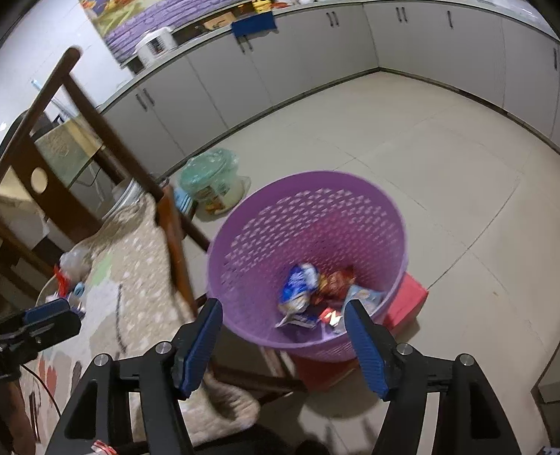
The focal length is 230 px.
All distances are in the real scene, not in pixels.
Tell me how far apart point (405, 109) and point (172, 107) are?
1.453m

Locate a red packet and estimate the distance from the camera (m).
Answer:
[333, 283], 0.366 m

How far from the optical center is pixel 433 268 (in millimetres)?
532

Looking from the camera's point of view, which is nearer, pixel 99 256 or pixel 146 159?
pixel 99 256

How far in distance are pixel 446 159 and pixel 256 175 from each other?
889 mm

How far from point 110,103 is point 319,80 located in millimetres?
1521

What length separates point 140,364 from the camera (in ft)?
0.190

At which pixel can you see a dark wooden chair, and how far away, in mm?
(108, 131), 279 mm

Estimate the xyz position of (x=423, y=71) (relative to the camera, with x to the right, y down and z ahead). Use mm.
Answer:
(1115, -1261, 1236)

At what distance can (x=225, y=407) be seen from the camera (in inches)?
5.62

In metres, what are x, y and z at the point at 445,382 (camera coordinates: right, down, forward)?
(0.060, 0.054, 0.052)

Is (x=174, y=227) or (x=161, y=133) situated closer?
(x=174, y=227)

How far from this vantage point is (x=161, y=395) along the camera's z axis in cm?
4.7

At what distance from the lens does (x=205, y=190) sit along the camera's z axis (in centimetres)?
89.0

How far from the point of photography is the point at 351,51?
1.430m

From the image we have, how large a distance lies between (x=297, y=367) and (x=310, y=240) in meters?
0.240

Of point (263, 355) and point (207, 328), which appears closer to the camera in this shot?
point (207, 328)

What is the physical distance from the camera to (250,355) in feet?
1.814

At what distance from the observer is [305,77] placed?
1481 millimetres
